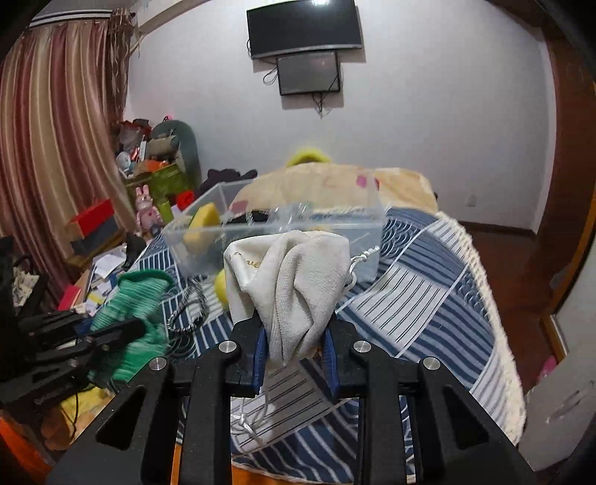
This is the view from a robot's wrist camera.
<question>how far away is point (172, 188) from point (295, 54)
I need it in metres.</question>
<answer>~1.27 m.</answer>
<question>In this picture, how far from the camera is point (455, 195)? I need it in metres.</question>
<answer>~1.37 m.</answer>
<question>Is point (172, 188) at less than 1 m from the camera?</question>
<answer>No.</answer>
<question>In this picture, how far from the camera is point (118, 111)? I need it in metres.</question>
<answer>~1.35 m.</answer>
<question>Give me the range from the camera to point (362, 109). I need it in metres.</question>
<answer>~1.24 m.</answer>
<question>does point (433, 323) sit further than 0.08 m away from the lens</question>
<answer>Yes.</answer>
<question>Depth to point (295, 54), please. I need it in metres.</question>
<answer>~1.07 m.</answer>
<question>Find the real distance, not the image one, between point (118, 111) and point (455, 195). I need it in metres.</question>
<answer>~2.91 m.</answer>
